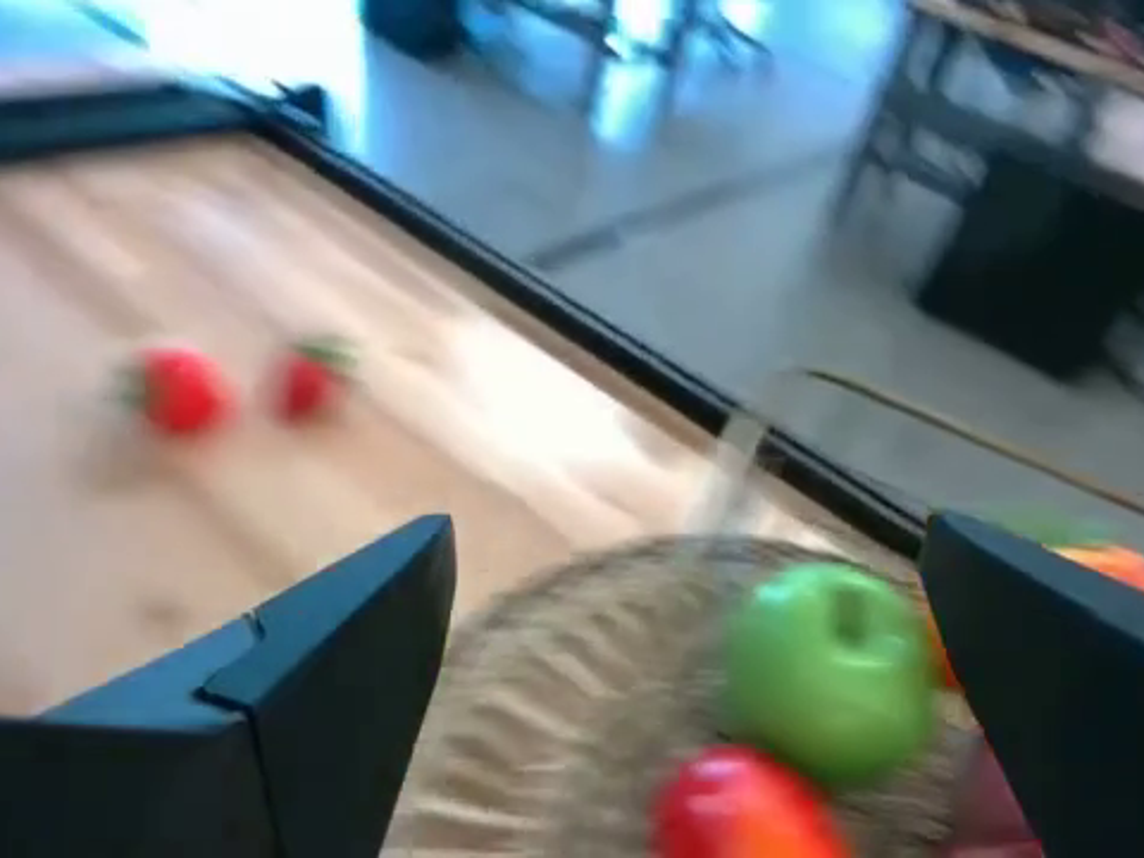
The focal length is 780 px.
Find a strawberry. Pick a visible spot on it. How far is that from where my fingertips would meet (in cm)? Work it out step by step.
Where the fingertips would meet: at (715, 561), depth ≈ 10.9 cm
Strawberry: at (315, 365), depth ≈ 38.1 cm
Ahead = object depth − fingertip depth = 38.1 − 10.9 = 27.2 cm
Right of the fingertips ≈ -16.9 cm
Down from the fingertips ≈ -4.9 cm
Straight-line distance = √(ahead² + right² + down²) = √(27.2² + (-16.9)² + (-4.9)²) = 32.4 cm
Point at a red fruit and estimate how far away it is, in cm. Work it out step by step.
Position in the image: (740, 809)
Opposite edges: (658, 801), (818, 801)
Apparent size = 818 − 658 = 160 px
Physical size ≈ 5.0 cm
Depth = focal length × physical size ÷ apparent size = 780 × 5.0 ÷ 160 = 24.4 cm
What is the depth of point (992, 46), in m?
2.438
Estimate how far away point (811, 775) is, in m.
0.254
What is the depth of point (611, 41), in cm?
328.4
